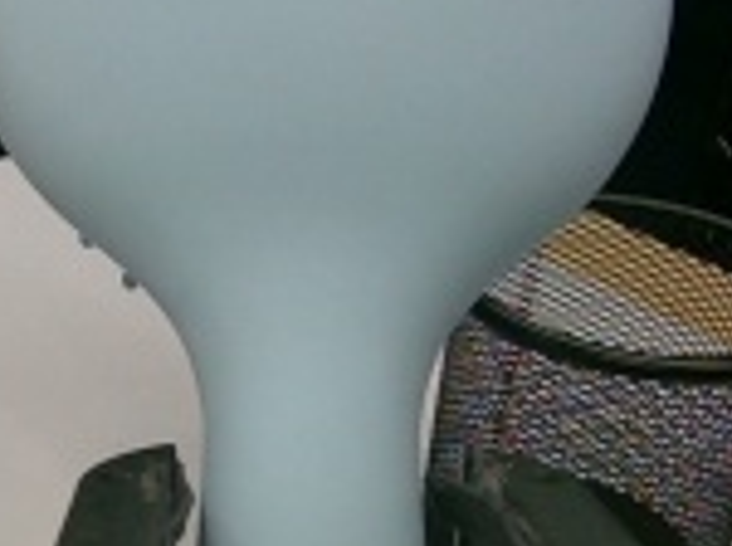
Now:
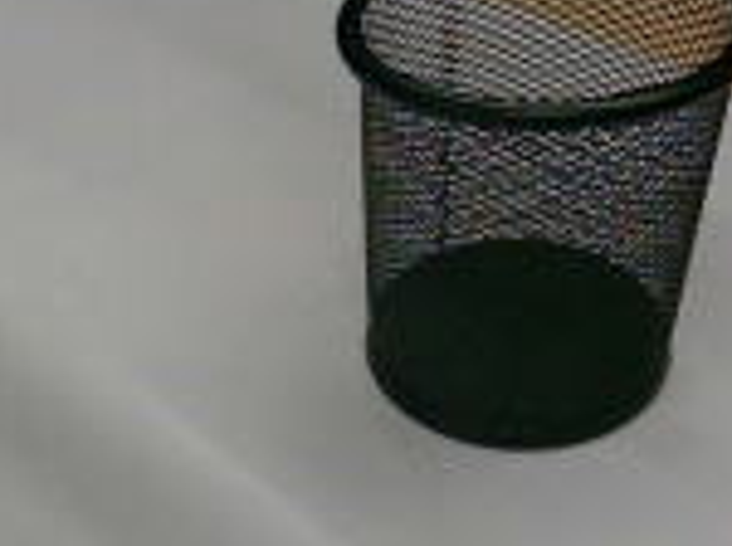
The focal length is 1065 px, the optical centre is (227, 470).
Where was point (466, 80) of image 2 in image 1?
[539, 321]
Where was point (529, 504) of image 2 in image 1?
out of view
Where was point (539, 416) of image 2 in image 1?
out of view
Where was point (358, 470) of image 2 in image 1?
out of view
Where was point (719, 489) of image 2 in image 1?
out of view
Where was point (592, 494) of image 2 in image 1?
out of view
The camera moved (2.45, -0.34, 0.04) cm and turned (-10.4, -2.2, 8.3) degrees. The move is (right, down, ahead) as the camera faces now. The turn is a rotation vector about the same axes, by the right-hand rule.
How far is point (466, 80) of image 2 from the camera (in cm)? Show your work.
Match in image 1: (539, 321)
Lens distortion: small
Without the rotation = (539, 321) rotated by (10.4, 2.2, -8.3) degrees = (559, 64)
Parallax in x = 559 - 466 = 93 px
Pixels from centre = 559 - 227 = 332 px
Depth = (focal length · move right - pixels from centre · move ahead) / parallax = (1065 · 2.45 - 332 · 0.04) / 93 = (2609.25 - 13.28) / 93 = 2595.97 / 93 = 27.9 cm
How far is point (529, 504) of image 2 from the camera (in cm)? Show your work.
Match in image 1: out of view, so can't triangulate
Depth ≈ 26.1 cm
